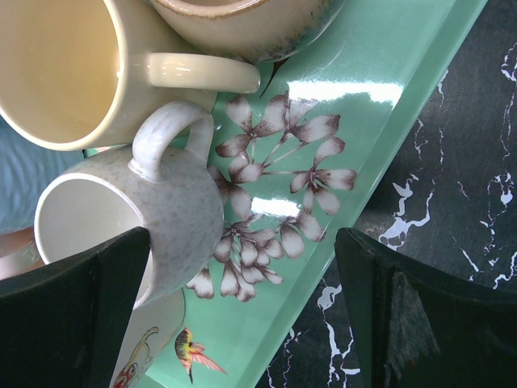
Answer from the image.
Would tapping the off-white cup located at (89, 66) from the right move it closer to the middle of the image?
no

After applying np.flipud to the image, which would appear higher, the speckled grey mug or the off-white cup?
the speckled grey mug

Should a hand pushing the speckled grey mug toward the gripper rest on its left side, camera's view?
yes

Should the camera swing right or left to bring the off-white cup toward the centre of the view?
left

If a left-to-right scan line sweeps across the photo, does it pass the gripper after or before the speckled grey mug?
after

